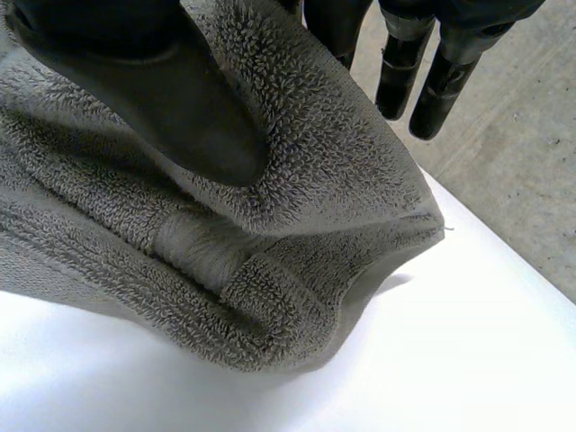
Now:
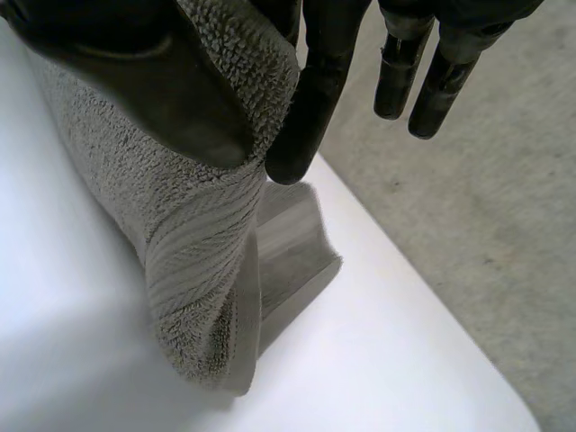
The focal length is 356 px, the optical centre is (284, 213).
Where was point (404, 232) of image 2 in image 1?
out of view
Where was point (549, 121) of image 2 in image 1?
out of view
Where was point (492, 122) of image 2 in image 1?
out of view
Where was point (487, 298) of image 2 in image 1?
out of view
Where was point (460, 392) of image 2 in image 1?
out of view
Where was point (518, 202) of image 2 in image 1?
out of view
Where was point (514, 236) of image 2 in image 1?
out of view
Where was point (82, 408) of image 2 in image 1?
out of view
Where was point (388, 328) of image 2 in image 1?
out of view
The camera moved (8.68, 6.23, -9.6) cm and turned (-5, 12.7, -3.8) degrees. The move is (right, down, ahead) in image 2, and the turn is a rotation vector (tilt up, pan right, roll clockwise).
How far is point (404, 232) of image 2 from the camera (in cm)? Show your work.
In image 1: out of view, so can't triangulate
Estimated depth ≈ 66.1 cm
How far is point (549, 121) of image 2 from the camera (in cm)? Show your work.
In image 1: out of view, so can't triangulate
Estimated depth ≈ 53.6 cm
